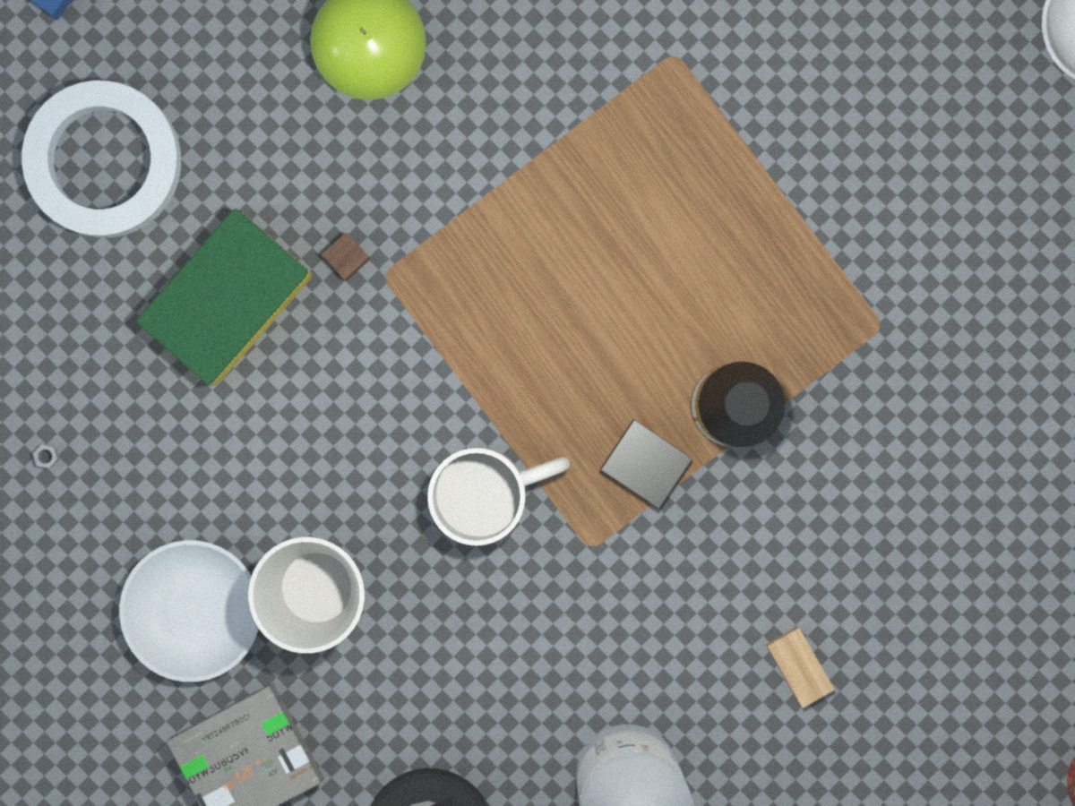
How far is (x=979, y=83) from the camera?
180.7 cm

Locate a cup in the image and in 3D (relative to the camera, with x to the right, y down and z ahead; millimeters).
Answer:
(306, 595), at (-171, 142, 1800)

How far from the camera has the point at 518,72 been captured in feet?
5.929

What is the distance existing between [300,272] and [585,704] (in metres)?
0.381

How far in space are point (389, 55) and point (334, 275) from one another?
17.4 centimetres

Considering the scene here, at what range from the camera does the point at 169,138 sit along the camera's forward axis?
1783 millimetres

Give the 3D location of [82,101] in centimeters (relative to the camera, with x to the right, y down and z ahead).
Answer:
(-33.3, -22.1, 178.3)

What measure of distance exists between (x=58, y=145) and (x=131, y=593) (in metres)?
0.336

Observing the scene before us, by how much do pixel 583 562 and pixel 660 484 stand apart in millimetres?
87

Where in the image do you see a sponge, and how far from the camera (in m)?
(224,297), 1.767 m

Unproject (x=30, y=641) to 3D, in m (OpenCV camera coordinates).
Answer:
(-0.375, 0.177, 1.803)

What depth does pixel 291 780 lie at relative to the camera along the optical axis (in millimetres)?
1774

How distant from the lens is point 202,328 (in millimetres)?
1766

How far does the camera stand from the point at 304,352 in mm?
1805

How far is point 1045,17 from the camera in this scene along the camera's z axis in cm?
177.8

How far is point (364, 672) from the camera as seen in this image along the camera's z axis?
5.916 ft
